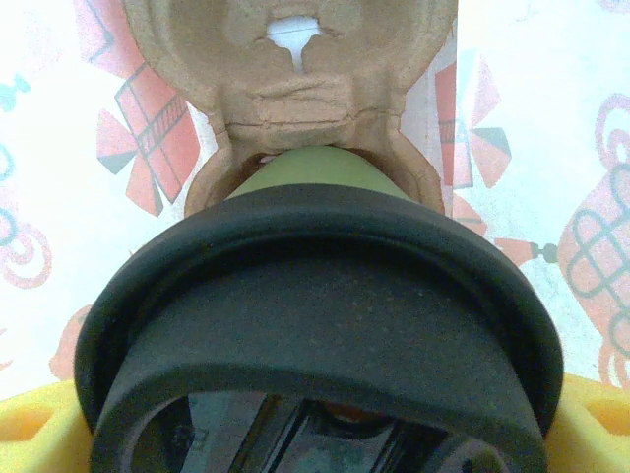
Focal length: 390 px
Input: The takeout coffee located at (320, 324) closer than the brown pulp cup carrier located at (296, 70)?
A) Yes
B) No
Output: A) Yes
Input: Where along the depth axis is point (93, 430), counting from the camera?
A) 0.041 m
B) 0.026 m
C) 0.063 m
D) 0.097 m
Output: C) 0.063 m
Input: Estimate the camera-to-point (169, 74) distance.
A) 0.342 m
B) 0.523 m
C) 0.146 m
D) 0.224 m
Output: C) 0.146 m
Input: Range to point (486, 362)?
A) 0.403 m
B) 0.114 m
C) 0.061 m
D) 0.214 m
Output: C) 0.061 m
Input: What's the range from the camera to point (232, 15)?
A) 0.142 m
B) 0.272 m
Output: A) 0.142 m
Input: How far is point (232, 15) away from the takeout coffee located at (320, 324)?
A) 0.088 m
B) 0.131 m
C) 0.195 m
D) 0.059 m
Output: B) 0.131 m
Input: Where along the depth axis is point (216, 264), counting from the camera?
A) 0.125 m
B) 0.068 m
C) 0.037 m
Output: B) 0.068 m
